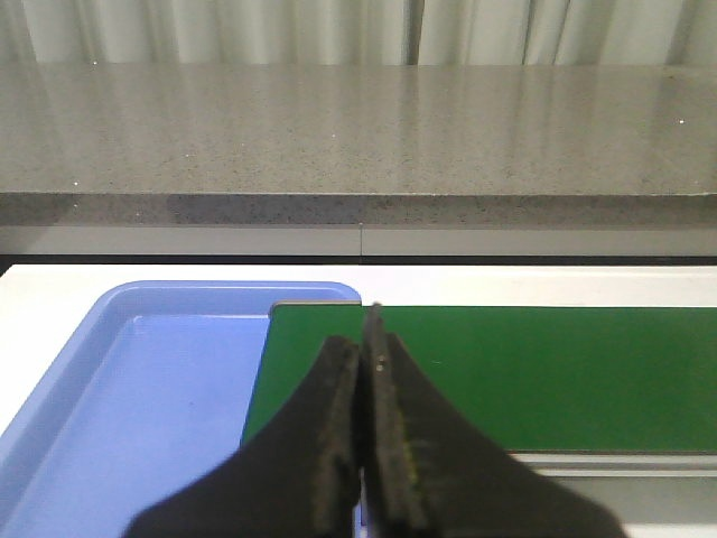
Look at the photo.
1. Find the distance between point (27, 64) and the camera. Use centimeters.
Close to 107.5 cm.
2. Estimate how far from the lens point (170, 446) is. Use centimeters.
Close to 42.4 cm.
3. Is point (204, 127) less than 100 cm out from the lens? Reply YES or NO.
YES
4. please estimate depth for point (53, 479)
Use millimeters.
It's about 399 mm away.
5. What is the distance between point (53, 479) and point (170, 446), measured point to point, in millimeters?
My estimate is 81 mm.
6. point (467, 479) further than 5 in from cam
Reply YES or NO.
NO
